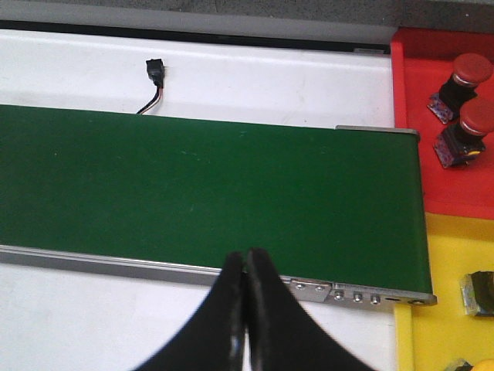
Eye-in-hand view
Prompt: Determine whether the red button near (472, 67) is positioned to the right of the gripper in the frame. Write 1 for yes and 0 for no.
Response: 1

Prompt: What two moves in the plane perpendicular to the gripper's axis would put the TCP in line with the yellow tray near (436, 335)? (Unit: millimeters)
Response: right by 166 mm, down by 180 mm

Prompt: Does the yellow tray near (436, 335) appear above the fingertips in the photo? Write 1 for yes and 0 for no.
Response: 0

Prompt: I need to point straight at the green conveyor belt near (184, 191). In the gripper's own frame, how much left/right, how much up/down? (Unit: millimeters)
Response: left by 60 mm, down by 64 mm

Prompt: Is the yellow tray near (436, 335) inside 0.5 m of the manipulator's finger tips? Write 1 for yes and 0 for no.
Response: 1

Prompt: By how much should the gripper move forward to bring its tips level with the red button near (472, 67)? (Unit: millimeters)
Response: approx. 304 mm

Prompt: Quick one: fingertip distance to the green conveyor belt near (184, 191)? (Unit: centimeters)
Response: approx. 24.0 cm

